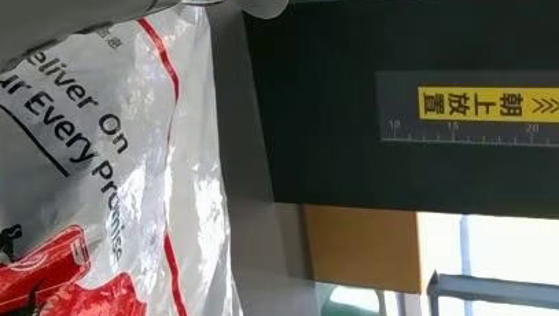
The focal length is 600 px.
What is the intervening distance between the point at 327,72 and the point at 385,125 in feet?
0.162

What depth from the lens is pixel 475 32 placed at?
0.318 meters

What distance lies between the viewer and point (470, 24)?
0.318m

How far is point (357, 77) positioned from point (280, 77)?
5.3cm

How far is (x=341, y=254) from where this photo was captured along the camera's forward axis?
506mm

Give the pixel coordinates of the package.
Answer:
(105,263)

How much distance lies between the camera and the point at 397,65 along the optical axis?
34.8cm

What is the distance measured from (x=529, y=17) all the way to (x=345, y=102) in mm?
123

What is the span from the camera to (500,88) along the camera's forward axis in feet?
1.060

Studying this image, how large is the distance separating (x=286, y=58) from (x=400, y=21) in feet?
0.264

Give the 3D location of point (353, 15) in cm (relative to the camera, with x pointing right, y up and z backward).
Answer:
(4.5, 8.5, -35.0)

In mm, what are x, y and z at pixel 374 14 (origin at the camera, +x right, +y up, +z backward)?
(56, 85, -343)

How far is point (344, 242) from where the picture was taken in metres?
0.499

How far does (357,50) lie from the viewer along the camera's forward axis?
1.171ft

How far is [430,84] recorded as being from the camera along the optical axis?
0.342m
